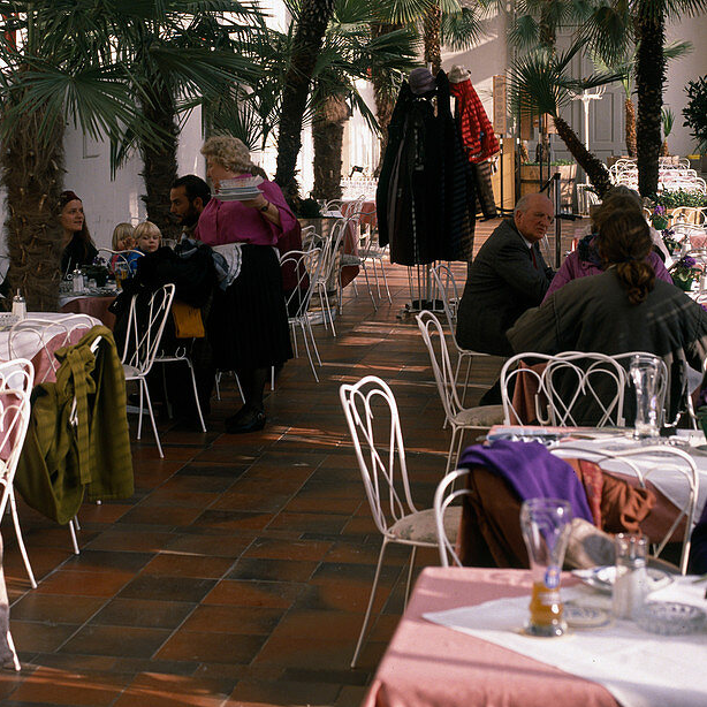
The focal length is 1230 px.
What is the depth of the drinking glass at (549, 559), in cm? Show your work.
Edge pixels: (545, 498), (545, 636)
True size ~ 22.0 cm
Size in pixels = 636 - 498 = 138 px
Distance from the camera = focal length * true size / size in pixels = 1230 * 22.0 / 138 = 196.1 cm
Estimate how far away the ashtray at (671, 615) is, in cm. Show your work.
Edge pixels: (634, 616), (706, 621)
True size ~ 11.9 cm
Size in pixels = sqrt((706 - 634)**2 + (621 - 616)**2) = 72 px
Distance from the camera = focal length * true size / size in pixels = 1230 * 11.9 / 72 = 203.3 cm
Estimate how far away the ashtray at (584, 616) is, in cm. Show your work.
Edge pixels: (562, 615), (611, 615)
True size ~ 7.8 cm
Size in pixels = 611 - 562 = 49 px
Distance from the camera = focal length * true size / size in pixels = 1230 * 7.8 / 49 = 195.8 cm
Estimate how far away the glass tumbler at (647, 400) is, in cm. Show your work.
Edge pixels: (647, 353), (647, 437)
True size ~ 20.5 cm
Size in pixels = 437 - 353 = 84 px
Distance from the camera = focal length * true size / size in pixels = 1230 * 20.5 / 84 = 300.2 cm
